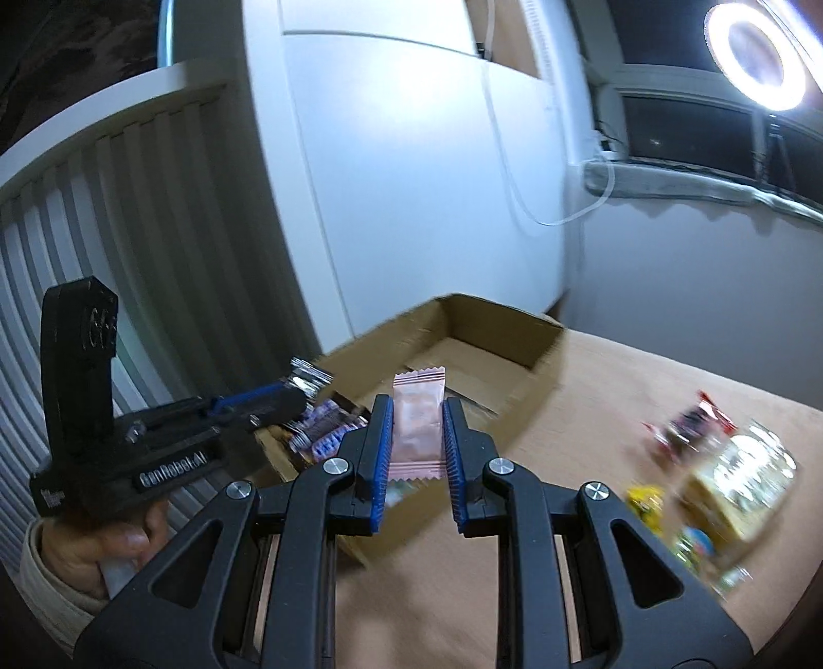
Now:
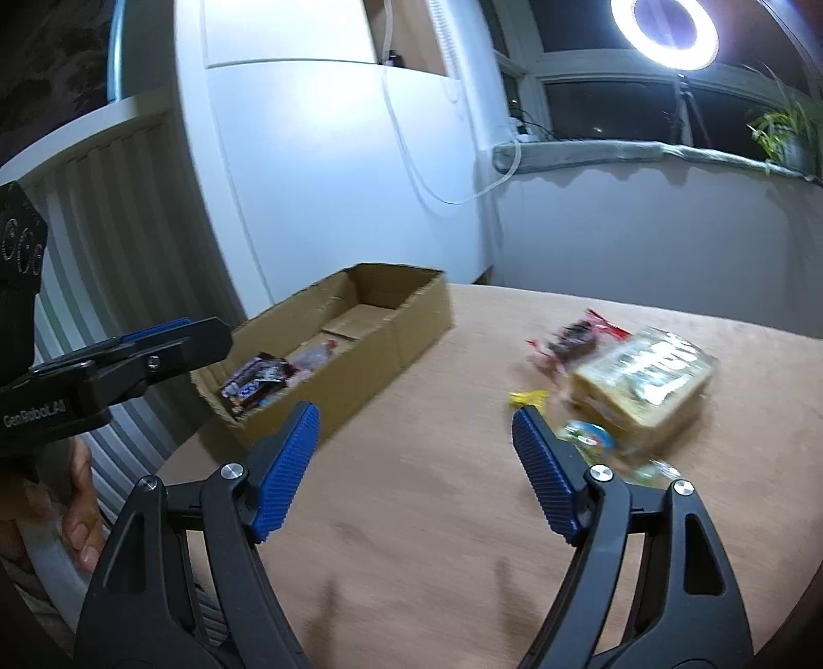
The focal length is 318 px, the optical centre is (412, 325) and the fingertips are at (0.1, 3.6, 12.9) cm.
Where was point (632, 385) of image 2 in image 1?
[739, 495]
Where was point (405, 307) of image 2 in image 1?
[533, 380]
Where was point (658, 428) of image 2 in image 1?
[751, 541]
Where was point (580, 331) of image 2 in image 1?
[696, 421]
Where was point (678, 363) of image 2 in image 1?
[775, 472]
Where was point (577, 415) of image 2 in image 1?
[686, 518]
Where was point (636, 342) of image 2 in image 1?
[742, 442]
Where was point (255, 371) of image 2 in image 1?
[334, 425]
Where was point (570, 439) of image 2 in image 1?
[680, 549]
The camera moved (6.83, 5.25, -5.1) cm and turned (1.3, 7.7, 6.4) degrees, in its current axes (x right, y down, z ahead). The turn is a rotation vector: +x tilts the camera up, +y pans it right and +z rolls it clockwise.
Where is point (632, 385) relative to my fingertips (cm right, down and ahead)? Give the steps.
In image 1: (739, 495)
Lens distortion: too large to triangulate
Depth by eye: about 17.9 cm
Right of the camera: about 15.3 cm
Down from the camera: about 4.2 cm
Offset = (right, down, depth) - fingertips = (15.3, 4.2, 17.9) - (0.1, 3.6, 12.9) = (15.2, 0.6, 5.0) cm
Between the fingers? no
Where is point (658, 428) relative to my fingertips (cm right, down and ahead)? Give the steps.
In image 1: (751, 541)
Lens distortion: too large to triangulate
Depth by eye: about 14.7 cm
Right of the camera: about 15.5 cm
Down from the camera: about 6.5 cm
Offset = (right, down, depth) - fingertips = (15.5, 6.5, 14.7) - (0.1, 3.6, 12.9) = (15.4, 2.9, 1.8) cm
Between the fingers? no
